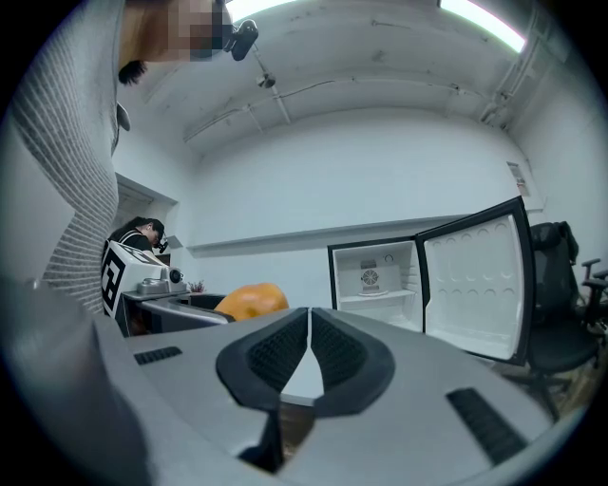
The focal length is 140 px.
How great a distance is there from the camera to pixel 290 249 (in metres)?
1.459

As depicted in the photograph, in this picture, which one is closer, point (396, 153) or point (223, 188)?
point (396, 153)

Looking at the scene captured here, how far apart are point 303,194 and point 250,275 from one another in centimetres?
105.5

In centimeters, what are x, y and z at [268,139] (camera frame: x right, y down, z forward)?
(-53.9, -141.6, 176.0)

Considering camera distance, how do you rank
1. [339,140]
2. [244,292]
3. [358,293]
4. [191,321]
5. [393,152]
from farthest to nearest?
[339,140], [393,152], [358,293], [244,292], [191,321]

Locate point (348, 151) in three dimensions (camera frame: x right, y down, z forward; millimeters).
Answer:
(468, -989, 1441)

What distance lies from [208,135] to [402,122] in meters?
2.841

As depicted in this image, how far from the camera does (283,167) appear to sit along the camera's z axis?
158.0 cm

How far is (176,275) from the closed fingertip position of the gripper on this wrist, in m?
0.162

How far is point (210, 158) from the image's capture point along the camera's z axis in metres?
2.009

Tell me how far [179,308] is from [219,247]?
1.880 meters

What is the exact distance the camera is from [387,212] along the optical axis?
123.9 centimetres

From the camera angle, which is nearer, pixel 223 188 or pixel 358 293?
pixel 358 293

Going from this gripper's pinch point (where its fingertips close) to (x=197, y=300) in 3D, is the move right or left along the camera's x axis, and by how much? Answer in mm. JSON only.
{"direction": "left", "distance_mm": 128}

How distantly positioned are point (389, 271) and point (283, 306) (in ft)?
2.627

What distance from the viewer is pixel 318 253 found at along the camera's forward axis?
138.5 cm

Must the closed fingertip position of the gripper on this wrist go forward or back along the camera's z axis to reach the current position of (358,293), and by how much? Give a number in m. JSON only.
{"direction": "forward", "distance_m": 0.654}

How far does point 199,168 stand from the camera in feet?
6.696

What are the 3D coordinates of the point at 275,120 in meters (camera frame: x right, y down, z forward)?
(-0.444, -1.734, 1.718)

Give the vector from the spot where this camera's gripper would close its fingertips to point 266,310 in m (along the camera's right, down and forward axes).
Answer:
(-0.027, 0.008, 0.005)

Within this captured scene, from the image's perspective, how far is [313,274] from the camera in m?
1.359

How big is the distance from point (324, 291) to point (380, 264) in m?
0.693

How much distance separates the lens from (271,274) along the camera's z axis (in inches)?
57.20

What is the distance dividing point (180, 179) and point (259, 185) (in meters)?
1.411

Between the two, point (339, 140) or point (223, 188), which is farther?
point (223, 188)

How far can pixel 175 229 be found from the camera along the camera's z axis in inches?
62.93

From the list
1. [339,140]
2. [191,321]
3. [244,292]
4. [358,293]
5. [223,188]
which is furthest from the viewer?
[223,188]
